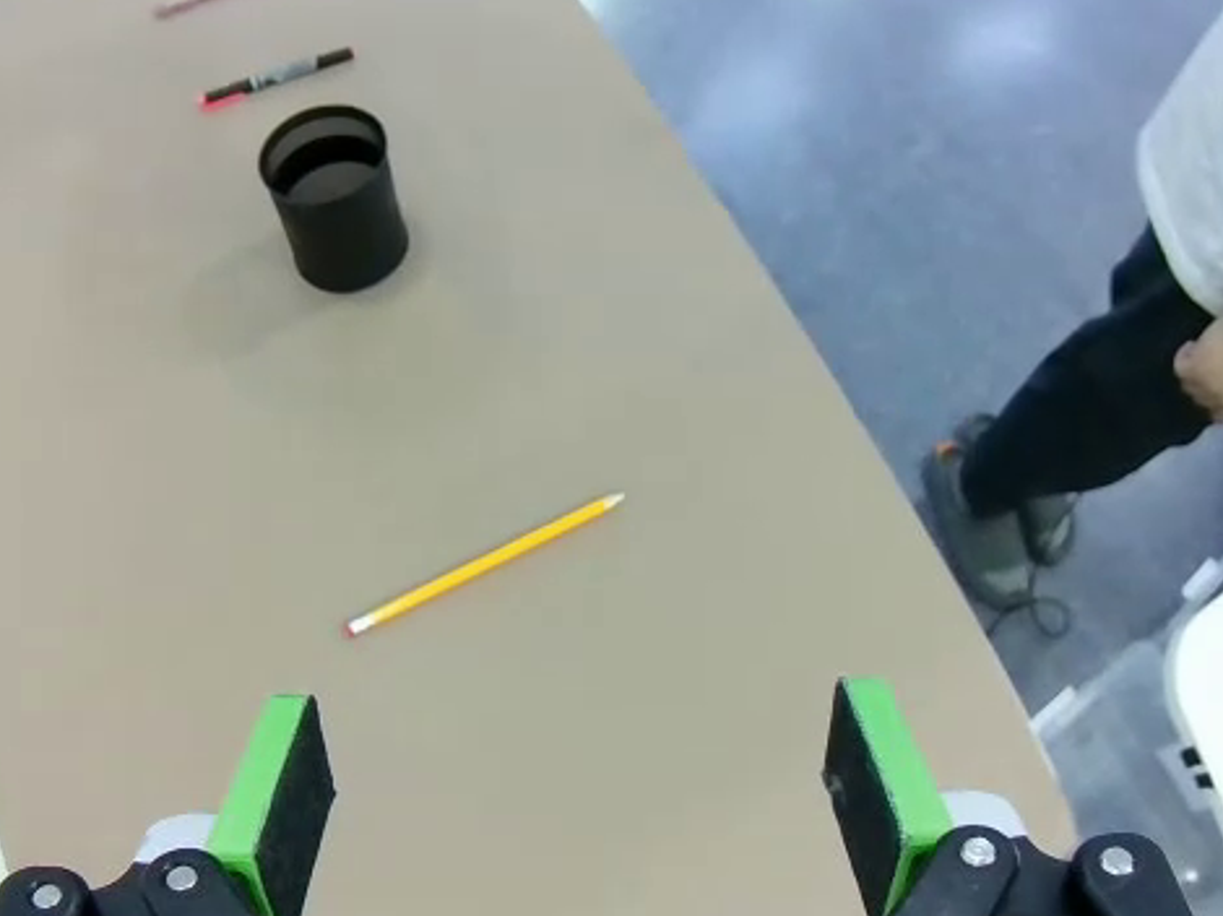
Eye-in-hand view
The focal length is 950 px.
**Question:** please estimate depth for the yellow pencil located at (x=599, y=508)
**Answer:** around 55.7 centimeters

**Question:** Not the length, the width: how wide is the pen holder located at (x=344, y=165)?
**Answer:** around 7.3 centimeters

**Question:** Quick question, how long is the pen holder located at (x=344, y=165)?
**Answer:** around 12.3 centimeters

